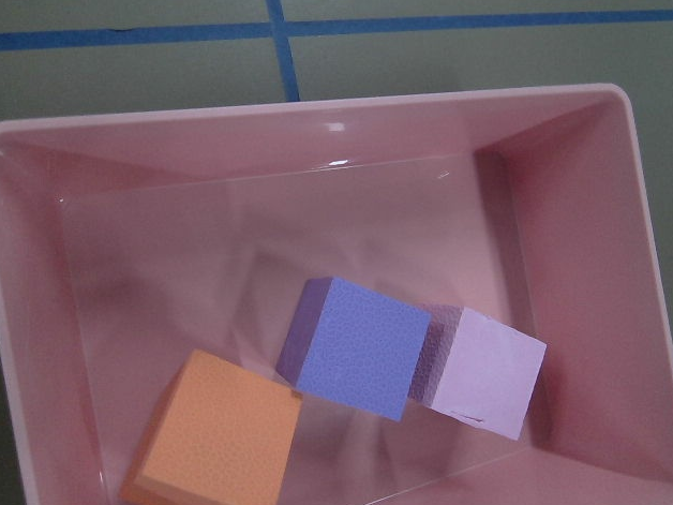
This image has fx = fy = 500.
Find the depth of the spot at pixel 377,441.
=> 32.7 centimeters
Find the depth of the spot at pixel 359,416.
=> 32.4 centimeters
Find the depth of the spot at pixel 259,340.
=> 30.8 centimeters
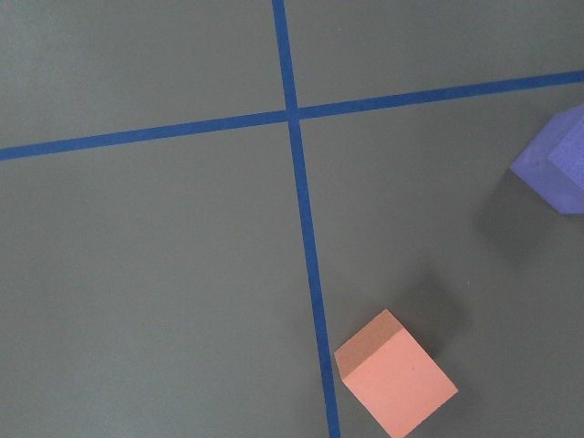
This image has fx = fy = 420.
Find the depth of the spot at pixel 143,104.
=> 36.7 centimeters
Find the depth of the spot at pixel 360,286.
=> 37.0 centimeters
Find the depth of the spot at pixel 17,267.
=> 37.4 centimeters
